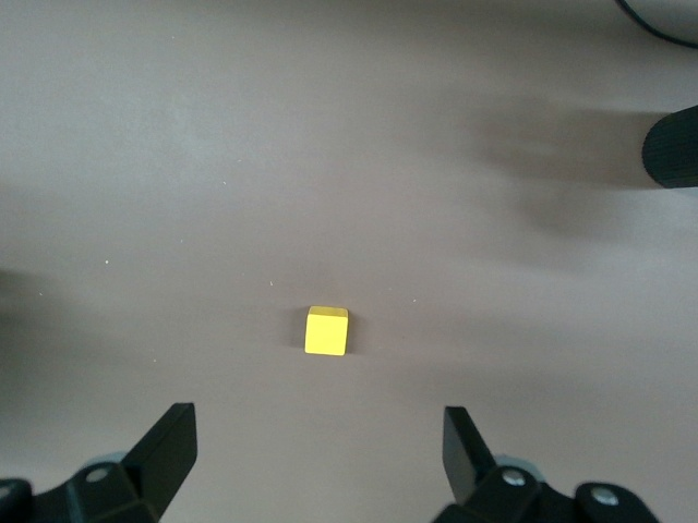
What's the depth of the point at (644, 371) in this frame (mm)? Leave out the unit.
573
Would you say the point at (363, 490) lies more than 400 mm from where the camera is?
yes
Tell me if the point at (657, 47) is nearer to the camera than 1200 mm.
yes
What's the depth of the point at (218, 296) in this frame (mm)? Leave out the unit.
564
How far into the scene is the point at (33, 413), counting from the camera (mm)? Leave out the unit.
586
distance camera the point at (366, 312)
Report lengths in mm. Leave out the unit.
566
